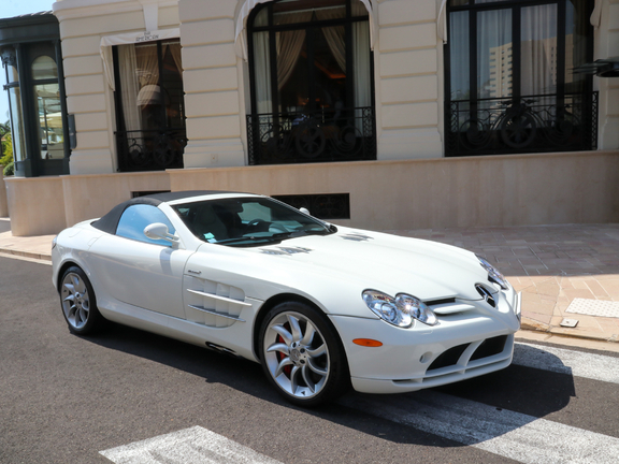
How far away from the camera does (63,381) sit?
453cm

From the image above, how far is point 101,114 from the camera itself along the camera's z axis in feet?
47.7

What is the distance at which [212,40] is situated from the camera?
12.2 m

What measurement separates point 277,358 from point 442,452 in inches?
50.7

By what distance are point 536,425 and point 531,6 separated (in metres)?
10.2

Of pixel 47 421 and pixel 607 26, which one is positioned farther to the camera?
pixel 607 26

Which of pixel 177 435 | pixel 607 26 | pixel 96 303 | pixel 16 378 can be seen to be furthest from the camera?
pixel 607 26

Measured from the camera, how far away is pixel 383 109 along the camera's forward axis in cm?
1153

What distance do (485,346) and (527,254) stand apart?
5.15 meters

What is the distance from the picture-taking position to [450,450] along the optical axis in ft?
10.7

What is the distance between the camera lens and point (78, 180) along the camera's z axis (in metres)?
14.6

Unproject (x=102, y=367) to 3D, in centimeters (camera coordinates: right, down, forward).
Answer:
(-168, 111, 482)

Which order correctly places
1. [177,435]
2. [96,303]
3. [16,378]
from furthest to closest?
[96,303]
[16,378]
[177,435]

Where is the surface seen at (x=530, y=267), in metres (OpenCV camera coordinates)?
(2.85, 0.47, 7.64)

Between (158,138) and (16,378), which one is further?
(158,138)

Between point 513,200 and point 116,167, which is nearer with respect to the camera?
point 513,200

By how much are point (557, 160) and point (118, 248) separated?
8574mm

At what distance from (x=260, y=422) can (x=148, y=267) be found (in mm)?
1794

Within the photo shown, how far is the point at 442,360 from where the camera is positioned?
11.9 ft

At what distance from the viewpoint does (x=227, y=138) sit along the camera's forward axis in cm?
1243

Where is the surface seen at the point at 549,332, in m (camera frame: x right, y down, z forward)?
(2.16, 0.90, 5.32)

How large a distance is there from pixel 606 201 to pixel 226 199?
27.2ft

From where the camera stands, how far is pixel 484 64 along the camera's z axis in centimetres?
1177
